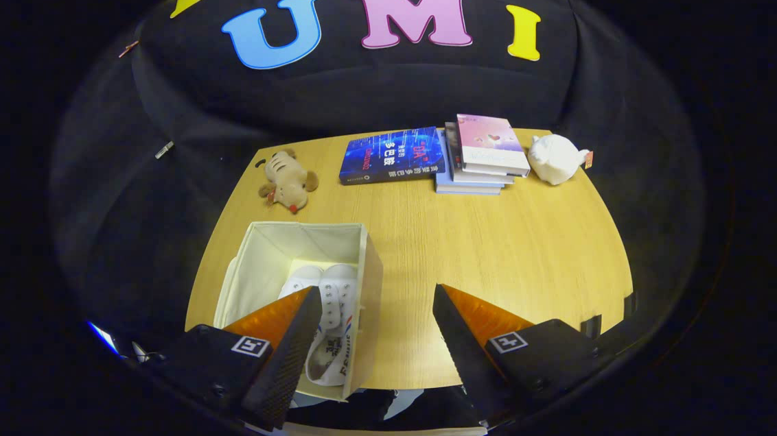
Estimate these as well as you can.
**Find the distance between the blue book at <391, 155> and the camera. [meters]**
0.564

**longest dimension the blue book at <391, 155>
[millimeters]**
272

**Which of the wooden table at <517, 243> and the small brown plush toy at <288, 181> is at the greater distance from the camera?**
small brown plush toy

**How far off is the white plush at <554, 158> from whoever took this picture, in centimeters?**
42.3

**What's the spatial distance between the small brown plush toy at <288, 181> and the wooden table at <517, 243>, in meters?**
0.571

